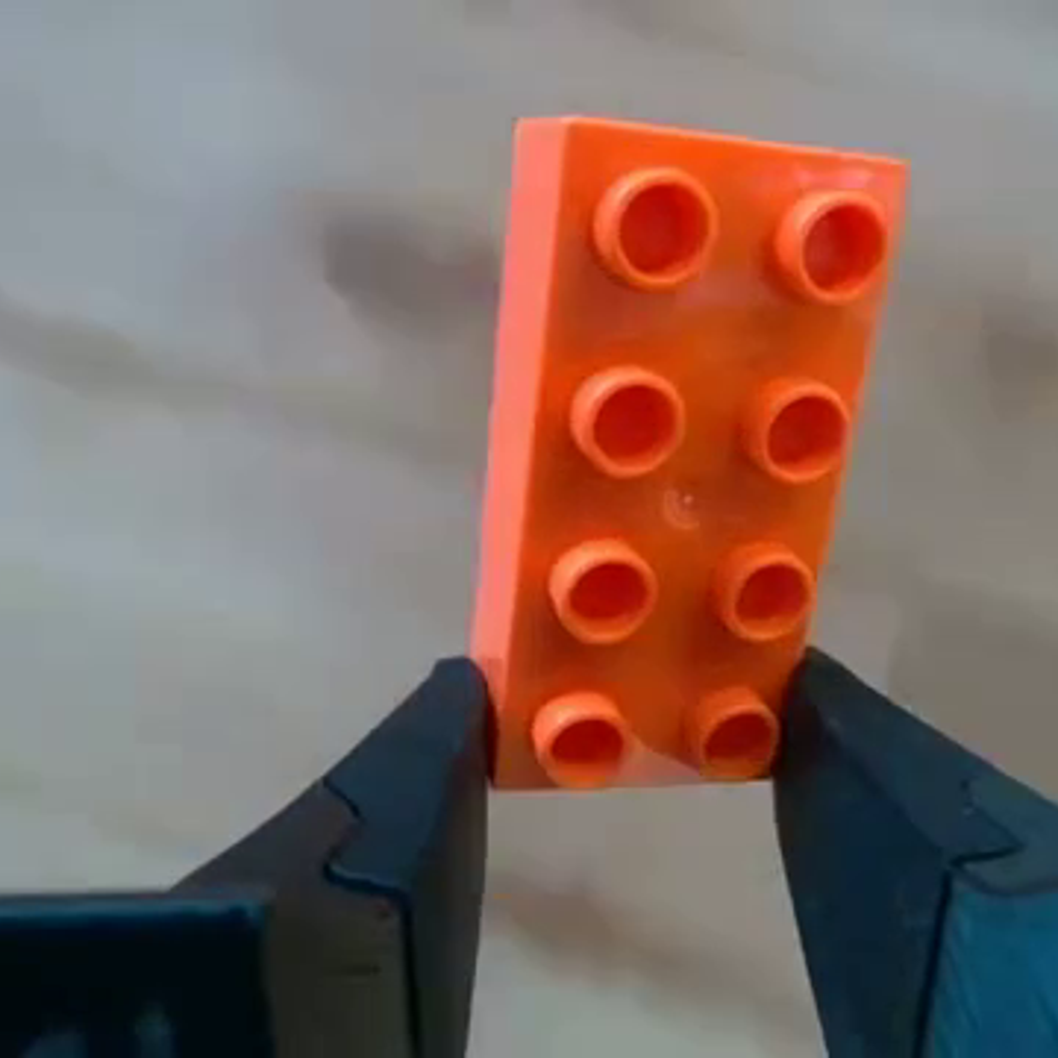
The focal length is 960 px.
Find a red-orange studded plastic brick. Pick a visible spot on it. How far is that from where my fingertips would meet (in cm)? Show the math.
Where the fingertips would meet: pixel (622, 692), depth ≈ 10.9 cm
Red-orange studded plastic brick: pixel (697, 245), depth ≈ 7.8 cm
Ahead = object depth - fingertip depth = 7.8 - 10.9 = -3.1 cm
Right of the fingertips ≈ 0.3 cm
Down from the fingertips ≈ -4.2 cm
Total distance = √(ahead² + right² + down²) = √((-3.1)² + 0.3² + (-4.2)²) = 5.2 cm
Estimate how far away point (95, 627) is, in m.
0.180
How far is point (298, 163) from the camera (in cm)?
16.8
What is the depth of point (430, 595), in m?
0.174
